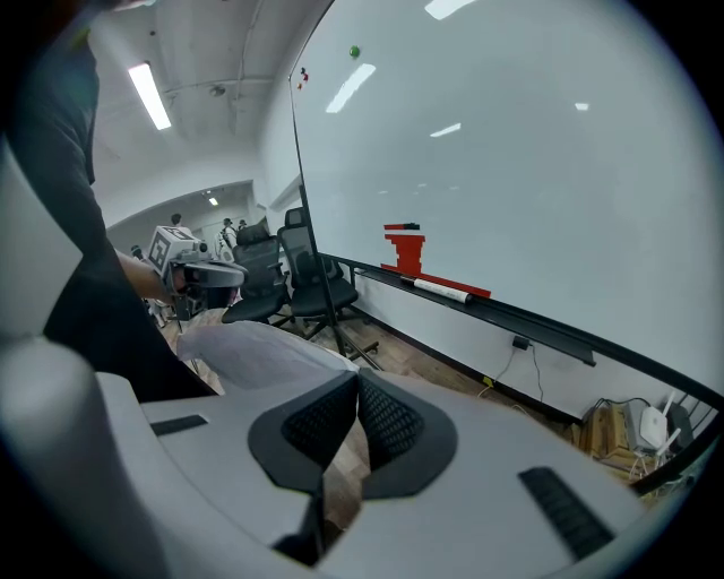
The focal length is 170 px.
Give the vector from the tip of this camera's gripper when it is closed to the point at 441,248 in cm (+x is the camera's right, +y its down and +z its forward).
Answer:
(14.1, -11.9, 16.4)

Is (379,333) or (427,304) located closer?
(427,304)

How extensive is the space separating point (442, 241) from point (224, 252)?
220.2cm

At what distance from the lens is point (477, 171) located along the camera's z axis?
17.6 cm

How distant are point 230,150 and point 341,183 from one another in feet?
12.61

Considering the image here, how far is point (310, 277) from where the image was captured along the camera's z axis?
1.55 metres

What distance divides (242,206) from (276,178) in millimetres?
2297

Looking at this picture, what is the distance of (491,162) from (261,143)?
140.31 inches

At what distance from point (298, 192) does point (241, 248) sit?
3.236 ft

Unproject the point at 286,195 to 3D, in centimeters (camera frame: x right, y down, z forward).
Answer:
(-105.4, -128.7, 210.8)

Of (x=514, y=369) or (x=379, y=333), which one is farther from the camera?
(x=379, y=333)

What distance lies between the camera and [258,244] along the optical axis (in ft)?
5.00

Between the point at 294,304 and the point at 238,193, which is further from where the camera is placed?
the point at 238,193

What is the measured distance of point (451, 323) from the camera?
92.2 cm

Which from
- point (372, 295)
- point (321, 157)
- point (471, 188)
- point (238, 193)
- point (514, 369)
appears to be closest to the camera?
point (471, 188)

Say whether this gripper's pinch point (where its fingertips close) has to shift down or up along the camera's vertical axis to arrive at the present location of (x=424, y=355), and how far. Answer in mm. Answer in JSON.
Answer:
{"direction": "down", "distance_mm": 451}

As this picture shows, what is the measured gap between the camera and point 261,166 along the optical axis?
2.50m

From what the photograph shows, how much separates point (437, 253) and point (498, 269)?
104 mm

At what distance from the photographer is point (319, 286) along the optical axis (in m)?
1.51

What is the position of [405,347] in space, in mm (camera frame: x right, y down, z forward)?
(337, 474, 1269)

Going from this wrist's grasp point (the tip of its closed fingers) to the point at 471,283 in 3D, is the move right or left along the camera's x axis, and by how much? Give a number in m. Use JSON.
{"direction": "right", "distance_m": 0.180}

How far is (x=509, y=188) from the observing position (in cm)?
15.3

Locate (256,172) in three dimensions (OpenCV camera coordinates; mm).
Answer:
(-2096, -2270, 2686)

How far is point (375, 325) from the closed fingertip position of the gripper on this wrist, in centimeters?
150.9

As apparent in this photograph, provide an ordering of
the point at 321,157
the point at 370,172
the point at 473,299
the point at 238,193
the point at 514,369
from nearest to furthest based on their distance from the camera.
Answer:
the point at 473,299
the point at 370,172
the point at 321,157
the point at 514,369
the point at 238,193

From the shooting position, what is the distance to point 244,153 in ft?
7.99

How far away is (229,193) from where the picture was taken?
317.4 cm
